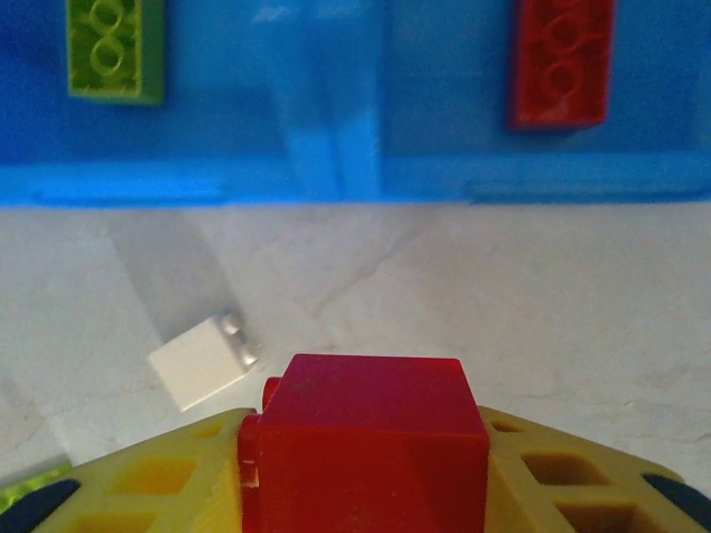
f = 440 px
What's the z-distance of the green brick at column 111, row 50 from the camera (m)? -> 0.179 m or so.
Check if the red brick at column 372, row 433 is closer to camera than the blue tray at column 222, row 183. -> yes
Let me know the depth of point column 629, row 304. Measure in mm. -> Close to 192 mm.
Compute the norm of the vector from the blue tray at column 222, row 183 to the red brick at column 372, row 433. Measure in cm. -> It's about 10.6 cm.
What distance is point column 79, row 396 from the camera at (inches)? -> Around 9.0 in.
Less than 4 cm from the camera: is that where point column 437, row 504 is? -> no
